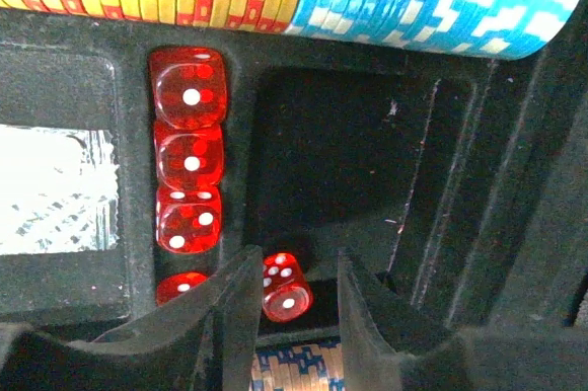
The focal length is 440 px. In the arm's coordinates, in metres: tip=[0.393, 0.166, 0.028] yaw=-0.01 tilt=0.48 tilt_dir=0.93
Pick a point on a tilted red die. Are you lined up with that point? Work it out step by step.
Tilted red die: pixel (287, 290)
Spot straight below the gripper: (289, 235)
Error right in the image ≈ -0.005 m
Error up in the image ≈ -0.013 m
Image right, in the arm's axes = (cos(yaw), sin(yaw)) = (cos(-0.01), sin(-0.01)) = (1.000, -0.010)
Image up, in the arm's axes = (-sin(yaw), cos(yaw)) = (0.010, 1.000)
Move = error right * image right + error up * image up = -0.005 * (1.000, -0.010) + (-0.013) * (0.010, 1.000) = (-0.005, -0.013) m
New position = tip + move = (0.393, 0.166) + (-0.005, -0.013) = (0.388, 0.153) m
Distance to move = sqrt((-0.005)^2 + (-0.013)^2) = 0.014 m
Lined up (within 0.02 m)? 0.014 < 0.02, so yes
